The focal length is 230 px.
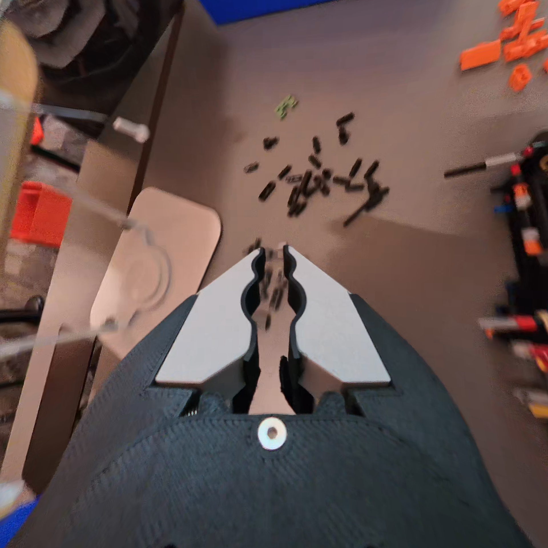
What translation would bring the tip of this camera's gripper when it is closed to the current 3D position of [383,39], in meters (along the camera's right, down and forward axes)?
(0.106, -0.212, 0.072)

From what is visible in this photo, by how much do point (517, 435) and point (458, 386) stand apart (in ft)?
0.133

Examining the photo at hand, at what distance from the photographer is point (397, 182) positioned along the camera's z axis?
20.3 centimetres

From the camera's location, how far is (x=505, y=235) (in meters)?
0.170

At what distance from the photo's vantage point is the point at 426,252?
0.618 feet

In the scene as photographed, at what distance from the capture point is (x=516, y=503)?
15.1 centimetres

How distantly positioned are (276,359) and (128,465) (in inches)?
7.54

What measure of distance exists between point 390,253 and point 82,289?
0.442m

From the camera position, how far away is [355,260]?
0.687 feet

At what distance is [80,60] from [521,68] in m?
0.510

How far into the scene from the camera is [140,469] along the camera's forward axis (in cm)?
4.4

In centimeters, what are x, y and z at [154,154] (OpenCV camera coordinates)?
(-17.6, -17.6, 33.8)

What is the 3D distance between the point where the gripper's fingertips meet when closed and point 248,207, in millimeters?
130

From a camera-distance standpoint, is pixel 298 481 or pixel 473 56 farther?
pixel 473 56

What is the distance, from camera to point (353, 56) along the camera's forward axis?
0.234 meters

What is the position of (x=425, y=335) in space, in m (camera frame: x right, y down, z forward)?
(0.120, 0.049, 0.182)

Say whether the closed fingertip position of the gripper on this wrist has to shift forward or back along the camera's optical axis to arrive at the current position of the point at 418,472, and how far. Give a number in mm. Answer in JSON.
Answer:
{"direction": "back", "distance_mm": 108}

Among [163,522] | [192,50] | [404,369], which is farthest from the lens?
[192,50]

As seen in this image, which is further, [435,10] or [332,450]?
[435,10]

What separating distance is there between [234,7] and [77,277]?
441 millimetres

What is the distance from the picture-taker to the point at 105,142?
0.391 m

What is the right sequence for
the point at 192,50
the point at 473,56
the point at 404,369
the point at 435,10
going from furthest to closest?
1. the point at 192,50
2. the point at 435,10
3. the point at 473,56
4. the point at 404,369

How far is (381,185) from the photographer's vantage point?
20.8 cm

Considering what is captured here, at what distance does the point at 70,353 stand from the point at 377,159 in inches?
19.51

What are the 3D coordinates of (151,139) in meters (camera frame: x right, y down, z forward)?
(-0.184, -0.202, 0.345)

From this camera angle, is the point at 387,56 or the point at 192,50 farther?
the point at 192,50

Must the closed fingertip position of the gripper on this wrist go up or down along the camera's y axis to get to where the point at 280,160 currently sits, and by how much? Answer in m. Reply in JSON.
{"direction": "up", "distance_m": 0.109}
